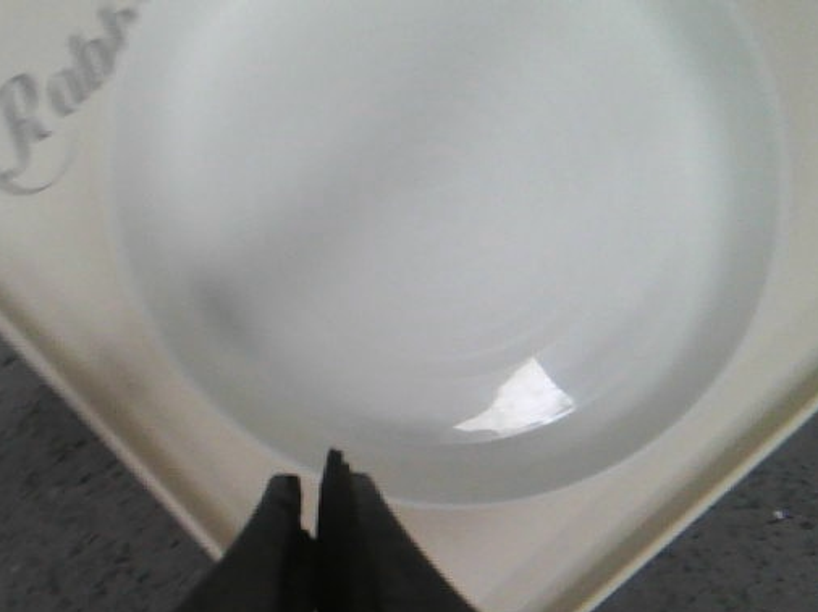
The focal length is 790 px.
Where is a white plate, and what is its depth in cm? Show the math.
Position in the image: (450, 241)
Endpoints: (123, 251), (773, 251)
Apparent size = 773 − 123 = 650 px
Real size ≈ 17.8 cm
Depth = focal length × real size ÷ apparent size = 790 × 17.8 ÷ 650 = 21.6 cm
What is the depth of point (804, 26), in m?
0.233
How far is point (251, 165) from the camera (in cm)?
23.8
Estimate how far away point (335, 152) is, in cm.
23.7
